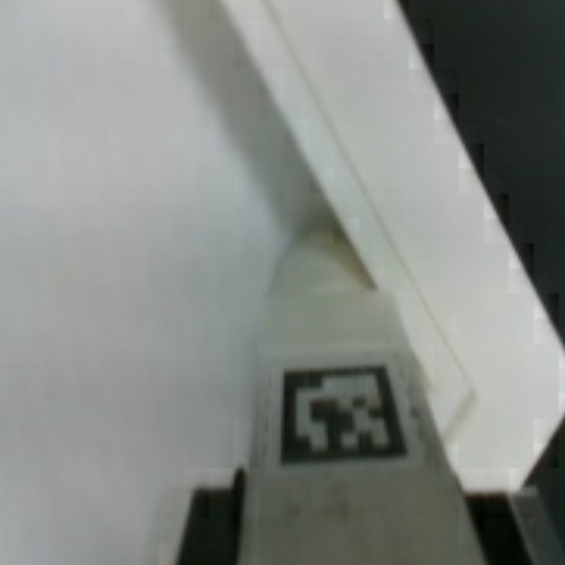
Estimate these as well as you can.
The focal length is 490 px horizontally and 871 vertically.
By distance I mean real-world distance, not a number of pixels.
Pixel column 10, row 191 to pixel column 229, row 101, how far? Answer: 6.1 centimeters.
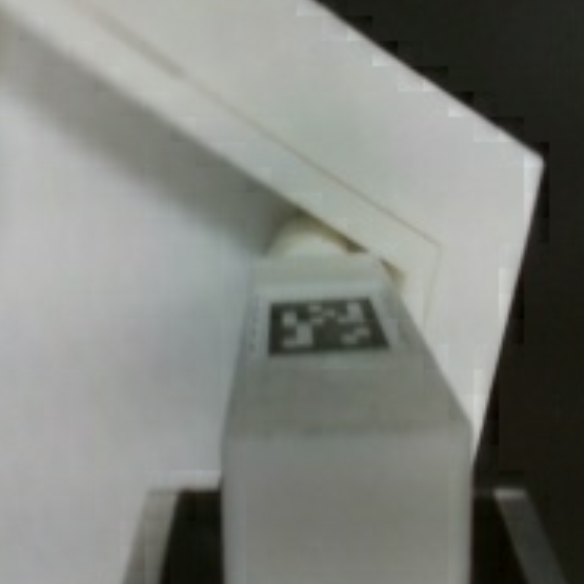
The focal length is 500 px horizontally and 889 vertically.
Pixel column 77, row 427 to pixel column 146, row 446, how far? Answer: 2.2 centimeters.
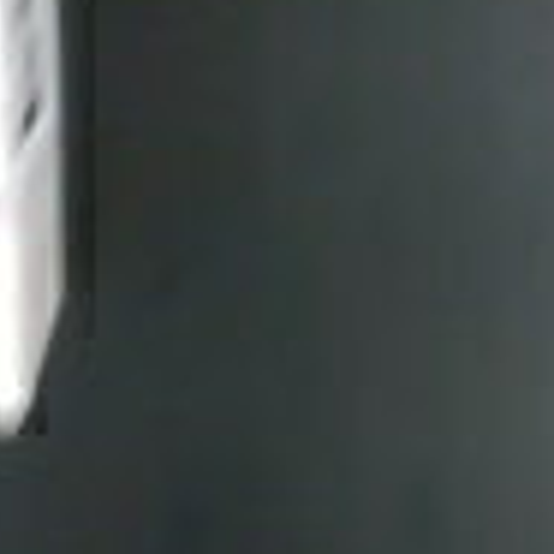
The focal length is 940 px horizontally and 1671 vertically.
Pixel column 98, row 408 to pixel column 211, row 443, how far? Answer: 1.9 centimeters.
